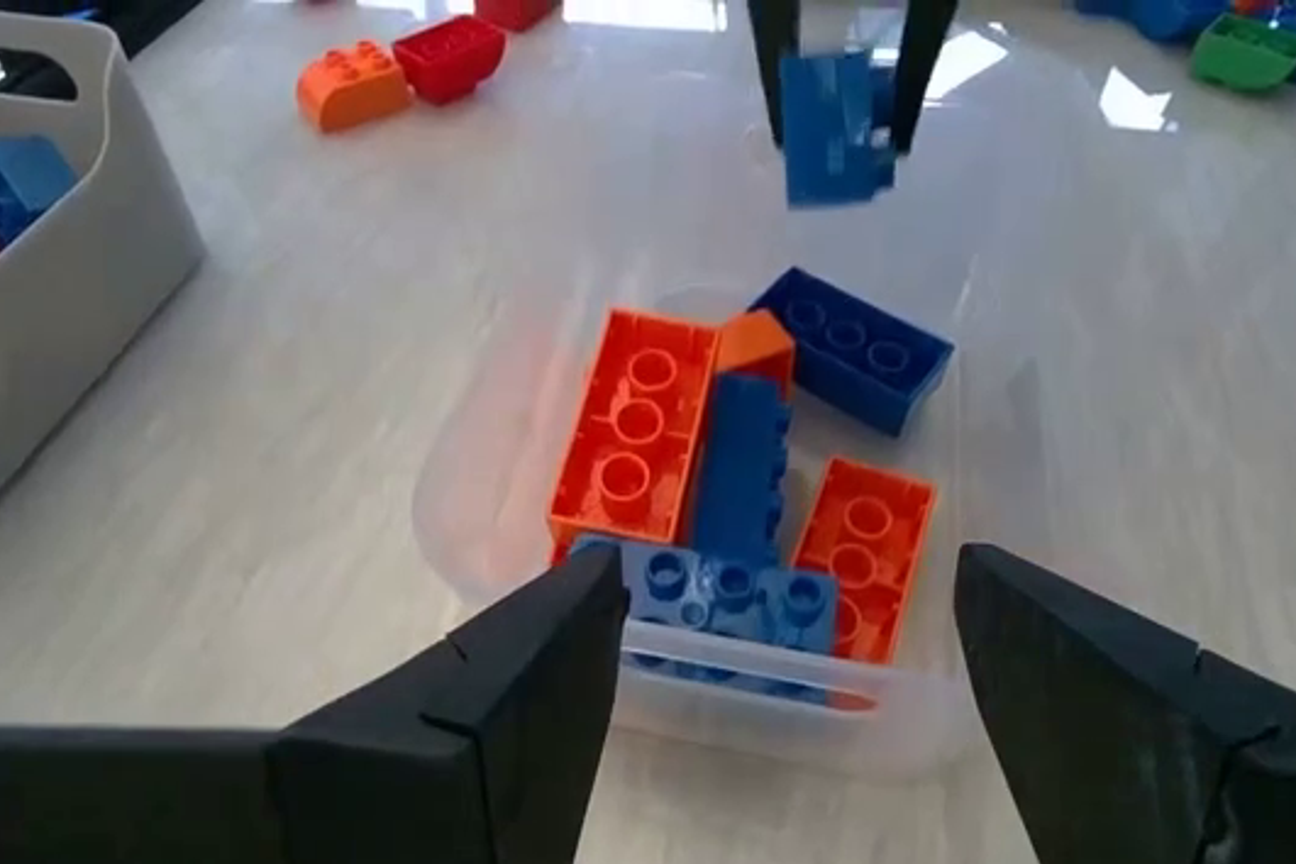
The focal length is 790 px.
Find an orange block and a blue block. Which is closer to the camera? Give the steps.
Orange block: pixel (355, 89), depth ~ 37.6 cm
Blue block: pixel (870, 362), depth ~ 25.2 cm
Depths: 25.2 < 37.6
Closer to the camera: blue block
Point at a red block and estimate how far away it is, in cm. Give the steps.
Pixel: (865, 533)
Endpoints: (799, 545), (914, 578)
Span in pixels = sqrt((914 - 799)**2 + (578 - 545)**2) = 120 px
True span ~ 3.2 cm
Distance = focal length * true span / span in pixels = 790 * 3.2 / 120 = 21.1 cm
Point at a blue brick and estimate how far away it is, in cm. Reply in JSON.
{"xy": [740, 467], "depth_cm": 21.4}
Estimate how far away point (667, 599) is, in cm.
17.8
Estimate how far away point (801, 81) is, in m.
0.18
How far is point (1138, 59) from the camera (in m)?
0.44
